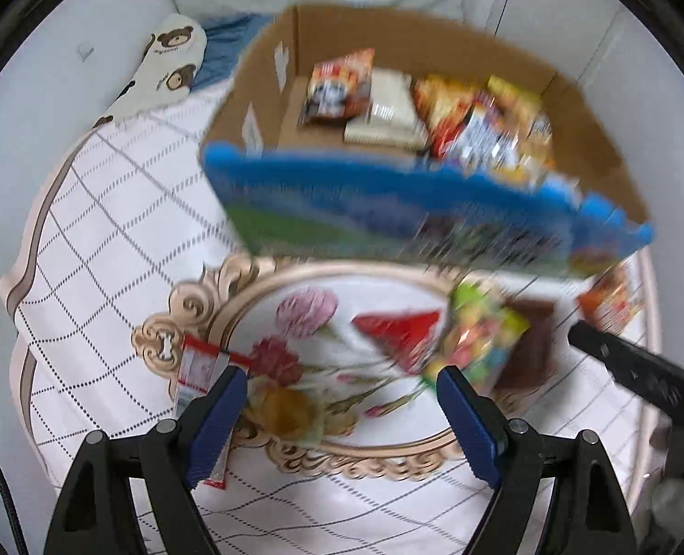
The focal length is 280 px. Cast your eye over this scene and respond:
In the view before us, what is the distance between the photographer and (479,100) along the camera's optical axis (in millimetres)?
218

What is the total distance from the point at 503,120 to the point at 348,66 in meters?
0.16

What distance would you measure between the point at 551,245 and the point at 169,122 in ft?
1.14

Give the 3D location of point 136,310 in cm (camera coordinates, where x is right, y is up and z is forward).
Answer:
(-16.3, -2.5, 17.8)

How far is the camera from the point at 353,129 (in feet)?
0.70

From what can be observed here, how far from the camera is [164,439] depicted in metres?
0.06

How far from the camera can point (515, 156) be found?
0.660 ft

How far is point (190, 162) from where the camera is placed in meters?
0.20

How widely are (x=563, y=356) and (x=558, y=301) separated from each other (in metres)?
0.05

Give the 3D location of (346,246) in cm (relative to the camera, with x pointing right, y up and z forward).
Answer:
(0.3, 1.9, 17.0)

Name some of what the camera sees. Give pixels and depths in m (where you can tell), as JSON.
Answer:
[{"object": "yellowish sweet", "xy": [287, 413], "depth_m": 0.181}, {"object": "red wrapper", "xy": [401, 333], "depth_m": 0.190}, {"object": "orange bag", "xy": [612, 296]}, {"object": "red-and-white stick pack", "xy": [197, 379], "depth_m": 0.176}, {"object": "candy bag", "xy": [480, 346], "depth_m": 0.188}, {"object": "box", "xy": [429, 219], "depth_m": 0.131}]

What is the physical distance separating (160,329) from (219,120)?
157 mm

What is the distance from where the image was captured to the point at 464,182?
10.0 cm

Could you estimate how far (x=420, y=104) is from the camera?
0.744ft

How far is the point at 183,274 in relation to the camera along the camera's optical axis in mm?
186
